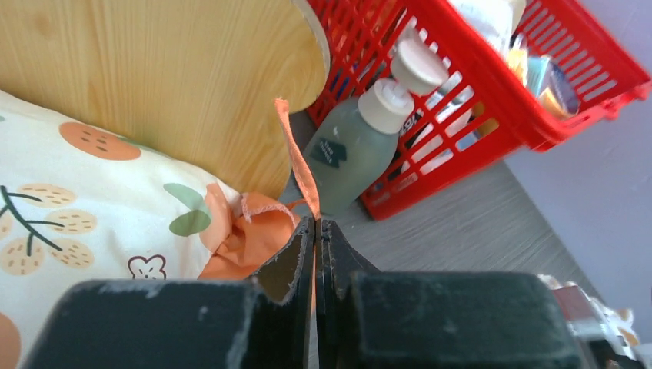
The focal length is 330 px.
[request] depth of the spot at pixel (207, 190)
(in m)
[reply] approximately 0.20 m
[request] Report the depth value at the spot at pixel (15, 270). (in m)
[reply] approximately 0.12 m
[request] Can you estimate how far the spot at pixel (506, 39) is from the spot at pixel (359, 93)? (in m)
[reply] approximately 0.18 m
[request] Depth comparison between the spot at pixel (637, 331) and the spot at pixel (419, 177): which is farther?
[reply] the spot at pixel (637, 331)
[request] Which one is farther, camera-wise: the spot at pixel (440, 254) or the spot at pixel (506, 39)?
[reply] the spot at pixel (440, 254)
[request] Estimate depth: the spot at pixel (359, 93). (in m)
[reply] approximately 0.37 m
